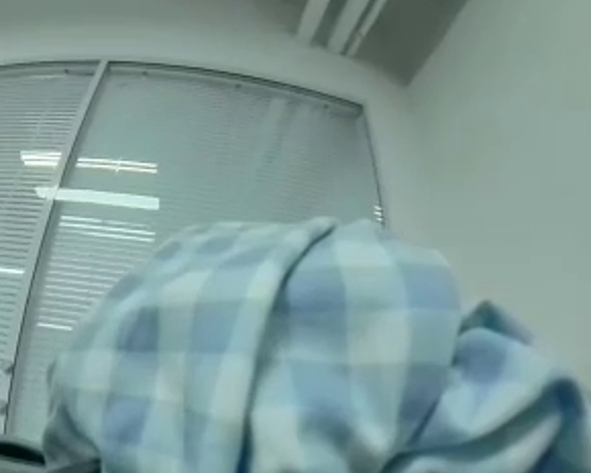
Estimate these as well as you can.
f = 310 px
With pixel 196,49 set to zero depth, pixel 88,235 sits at -1.7 feet.
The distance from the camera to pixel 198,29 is 4.4 feet.
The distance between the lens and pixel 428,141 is 4.7 feet.
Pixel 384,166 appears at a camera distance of 4.2 feet.
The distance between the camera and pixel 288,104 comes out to 4.2 feet.
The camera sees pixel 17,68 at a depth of 3.1 feet.
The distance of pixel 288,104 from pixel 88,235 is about 3.1 feet.
